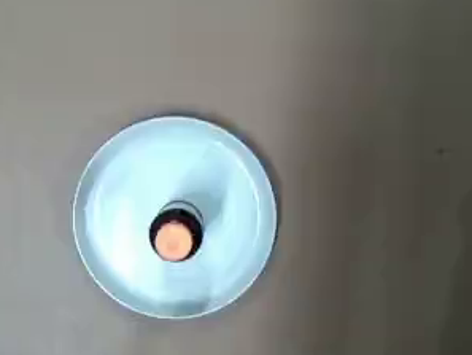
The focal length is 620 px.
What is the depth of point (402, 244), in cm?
58.6
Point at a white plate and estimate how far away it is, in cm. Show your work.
Pixel: (169, 159)
Edge pixels: (73, 217), (277, 217)
Size in the image = 277 − 73 = 204 px
Real size ≈ 18.5 cm
Depth = focal length × real size / size in the image = 620 × 18.5 / 204 = 56.2 cm
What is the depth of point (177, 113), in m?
0.570
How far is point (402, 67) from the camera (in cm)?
57.1
